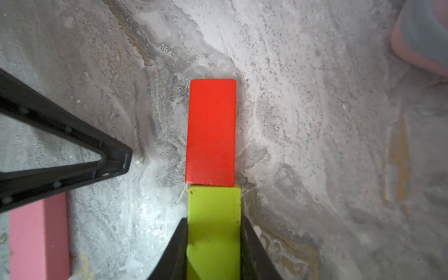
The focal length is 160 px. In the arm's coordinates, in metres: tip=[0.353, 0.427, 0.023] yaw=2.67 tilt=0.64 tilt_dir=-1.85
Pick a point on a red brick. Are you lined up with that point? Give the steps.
Red brick: pixel (211, 131)
Where the gripper would land if it went straight down: (216, 227)
Gap right in the image: about -0.001 m
Gap up in the image: about 0.053 m
Image right, in the arm's axes = (cos(yaw), sin(yaw)) = (cos(2.67), sin(2.67)) = (-0.891, 0.454)
Image up, in the arm's axes = (-sin(yaw), cos(yaw)) = (-0.454, -0.891)
Move = gap right * image right + gap up * image up = -0.001 * (-0.891, 0.454) + 0.053 * (-0.454, -0.891) = (-0.023, -0.048) m
New position = tip + move = (0.353, 0.427) + (-0.023, -0.048) = (0.330, 0.379) m
Length of the move = sqrt((-0.023)^2 + (-0.048)^2) = 0.053 m
Lined up (within 0.02 m)? 0.053 >= 0.02, so no
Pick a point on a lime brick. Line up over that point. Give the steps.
Lime brick: pixel (213, 206)
Where the gripper would land if it went straight down: (216, 227)
Gap right in the image: about -0.001 m
Gap up in the image: about 0.014 m
Image right, in the arm's axes = (cos(yaw), sin(yaw)) = (cos(2.67), sin(2.67)) = (-0.891, 0.454)
Image up, in the arm's axes = (-sin(yaw), cos(yaw)) = (-0.454, -0.891)
Move = gap right * image right + gap up * image up = -0.001 * (-0.891, 0.454) + 0.014 * (-0.454, -0.891) = (-0.005, -0.013) m
New position = tip + move = (0.353, 0.427) + (-0.005, -0.013) = (0.348, 0.414) m
Length of the move = sqrt((-0.005)^2 + (-0.013)^2) = 0.014 m
Lined up before the move (within 0.02 m)? 0.014 < 0.02, so yes
